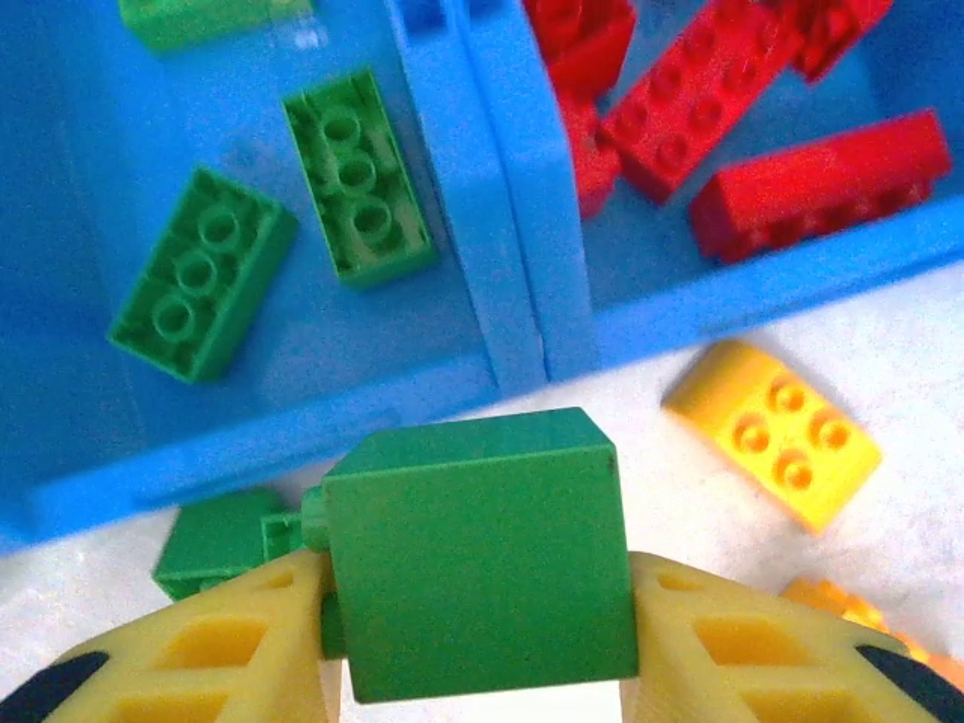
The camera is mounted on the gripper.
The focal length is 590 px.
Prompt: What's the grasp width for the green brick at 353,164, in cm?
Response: 3.2 centimeters.

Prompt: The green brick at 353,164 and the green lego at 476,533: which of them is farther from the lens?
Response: The green brick.

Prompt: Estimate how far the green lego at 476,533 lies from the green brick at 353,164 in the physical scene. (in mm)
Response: 149 millimeters.

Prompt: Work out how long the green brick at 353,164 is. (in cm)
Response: 6.6 centimeters.

